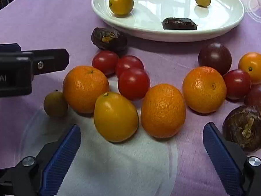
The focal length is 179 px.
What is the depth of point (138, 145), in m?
0.148
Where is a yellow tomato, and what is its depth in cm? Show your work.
Position in the image: (115, 117)
Edges: (97, 99), (133, 135)
Span in pixels = √((133 - 97)² + (135 - 99)²) = 51 px
Real span ≈ 4.1 cm
Depth = focal length × real span / span in pixels = 179 × 4.1 / 51 = 14.4 cm
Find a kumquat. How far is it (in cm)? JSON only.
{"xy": [162, 110], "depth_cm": 13.0}
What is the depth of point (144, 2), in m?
0.309
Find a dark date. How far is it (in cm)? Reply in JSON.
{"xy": [178, 23], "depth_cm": 20.4}
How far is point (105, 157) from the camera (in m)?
0.142
